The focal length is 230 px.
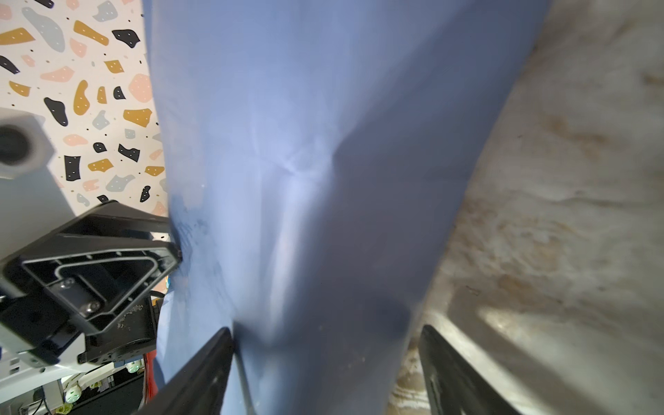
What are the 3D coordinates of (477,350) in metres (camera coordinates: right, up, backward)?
(0.062, -0.056, -0.095)

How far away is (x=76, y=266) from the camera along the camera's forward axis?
0.459ft

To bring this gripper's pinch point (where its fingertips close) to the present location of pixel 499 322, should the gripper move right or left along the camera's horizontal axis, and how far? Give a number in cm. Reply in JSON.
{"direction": "right", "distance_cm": 6.7}

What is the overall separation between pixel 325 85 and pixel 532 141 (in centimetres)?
7.6

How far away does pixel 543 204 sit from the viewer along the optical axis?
7.7 centimetres

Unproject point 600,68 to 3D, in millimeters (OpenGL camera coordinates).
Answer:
(76, 36, -65)

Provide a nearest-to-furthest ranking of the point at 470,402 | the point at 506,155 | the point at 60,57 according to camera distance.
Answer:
the point at 470,402 < the point at 506,155 < the point at 60,57

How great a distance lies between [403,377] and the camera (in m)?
0.12

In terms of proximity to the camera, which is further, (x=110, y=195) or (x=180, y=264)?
(x=110, y=195)

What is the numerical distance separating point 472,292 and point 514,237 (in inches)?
1.06

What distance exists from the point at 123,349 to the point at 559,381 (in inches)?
19.05

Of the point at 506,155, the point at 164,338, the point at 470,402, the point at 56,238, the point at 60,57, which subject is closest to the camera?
the point at 470,402

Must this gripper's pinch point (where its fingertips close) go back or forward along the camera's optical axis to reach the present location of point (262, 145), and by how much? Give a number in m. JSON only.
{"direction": "back", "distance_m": 0.041}

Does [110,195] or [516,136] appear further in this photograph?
[110,195]

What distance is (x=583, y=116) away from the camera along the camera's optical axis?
0.07 m

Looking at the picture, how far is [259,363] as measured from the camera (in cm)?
8.1

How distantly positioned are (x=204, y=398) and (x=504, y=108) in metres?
0.13

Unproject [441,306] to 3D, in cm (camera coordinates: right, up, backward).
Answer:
(5.1, -4.3, -10.5)

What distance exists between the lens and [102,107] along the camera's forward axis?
509 millimetres

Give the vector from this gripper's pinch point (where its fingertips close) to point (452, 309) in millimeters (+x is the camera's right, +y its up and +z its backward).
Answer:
(55, 8, -7)

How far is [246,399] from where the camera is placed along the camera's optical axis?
0.288ft

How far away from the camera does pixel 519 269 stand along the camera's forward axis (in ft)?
0.27

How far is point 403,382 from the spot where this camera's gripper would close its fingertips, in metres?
0.06

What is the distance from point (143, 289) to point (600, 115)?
0.23 metres

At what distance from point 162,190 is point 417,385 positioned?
719mm

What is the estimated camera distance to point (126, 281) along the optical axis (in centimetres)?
15.2

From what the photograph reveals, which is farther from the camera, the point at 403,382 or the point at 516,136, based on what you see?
the point at 403,382
